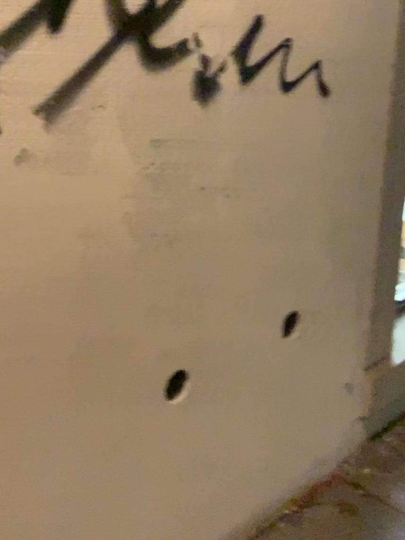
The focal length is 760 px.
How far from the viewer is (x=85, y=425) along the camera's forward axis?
1.44 metres

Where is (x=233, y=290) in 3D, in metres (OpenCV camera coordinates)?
(0.07, 0.04, 1.69)

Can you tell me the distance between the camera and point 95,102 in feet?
4.08

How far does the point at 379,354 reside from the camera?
2.29m

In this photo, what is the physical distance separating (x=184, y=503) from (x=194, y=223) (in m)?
0.67

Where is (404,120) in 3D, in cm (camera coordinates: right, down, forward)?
(55, -41, 206)

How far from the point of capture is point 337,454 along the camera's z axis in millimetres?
2268

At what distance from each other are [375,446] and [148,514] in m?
0.93

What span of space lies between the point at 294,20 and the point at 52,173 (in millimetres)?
681

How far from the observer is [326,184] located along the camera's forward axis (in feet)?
6.11

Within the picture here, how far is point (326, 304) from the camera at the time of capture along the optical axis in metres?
2.02

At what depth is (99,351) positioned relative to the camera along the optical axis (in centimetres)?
142

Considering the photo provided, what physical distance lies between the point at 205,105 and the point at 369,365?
1.13 meters

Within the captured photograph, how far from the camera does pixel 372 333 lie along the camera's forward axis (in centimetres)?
225

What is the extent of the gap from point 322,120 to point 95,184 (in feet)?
2.29

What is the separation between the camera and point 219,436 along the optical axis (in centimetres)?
180

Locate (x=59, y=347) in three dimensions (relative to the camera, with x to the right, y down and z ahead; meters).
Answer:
(-0.25, 0.14, 1.34)
